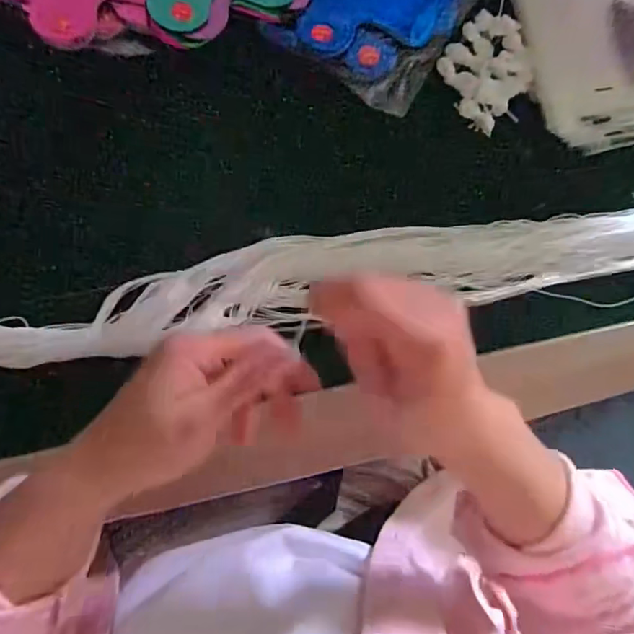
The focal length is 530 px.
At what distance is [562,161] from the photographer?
0.435 m

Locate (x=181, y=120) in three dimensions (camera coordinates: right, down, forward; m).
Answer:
(-0.105, -0.152, 0.405)

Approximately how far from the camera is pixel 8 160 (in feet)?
1.236

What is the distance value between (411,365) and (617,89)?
14.05 inches

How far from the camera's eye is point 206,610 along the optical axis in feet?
0.984

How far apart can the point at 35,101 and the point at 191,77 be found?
0.112m

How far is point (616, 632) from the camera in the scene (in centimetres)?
29.0

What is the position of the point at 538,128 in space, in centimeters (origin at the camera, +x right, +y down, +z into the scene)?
(18.2, -15.5, 43.0)

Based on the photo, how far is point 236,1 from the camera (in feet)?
1.268

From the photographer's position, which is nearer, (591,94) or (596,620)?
(596,620)

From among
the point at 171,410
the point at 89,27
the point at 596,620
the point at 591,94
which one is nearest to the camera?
the point at 171,410

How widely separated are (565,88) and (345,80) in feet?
0.596

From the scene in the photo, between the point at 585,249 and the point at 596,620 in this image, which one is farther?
the point at 585,249

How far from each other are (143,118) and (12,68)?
90mm

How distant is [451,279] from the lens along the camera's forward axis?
1.334ft

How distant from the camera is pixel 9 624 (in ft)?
0.854

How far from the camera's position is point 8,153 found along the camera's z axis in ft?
1.232

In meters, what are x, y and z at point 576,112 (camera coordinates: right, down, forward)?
(0.212, -0.167, 0.427)

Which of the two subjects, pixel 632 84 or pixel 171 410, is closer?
pixel 171 410

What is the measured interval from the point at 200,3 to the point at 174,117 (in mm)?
83

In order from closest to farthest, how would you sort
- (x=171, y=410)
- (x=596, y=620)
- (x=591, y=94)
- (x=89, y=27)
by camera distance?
(x=171, y=410) < (x=596, y=620) < (x=89, y=27) < (x=591, y=94)

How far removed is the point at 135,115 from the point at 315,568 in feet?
1.135

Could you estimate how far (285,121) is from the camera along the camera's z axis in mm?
421
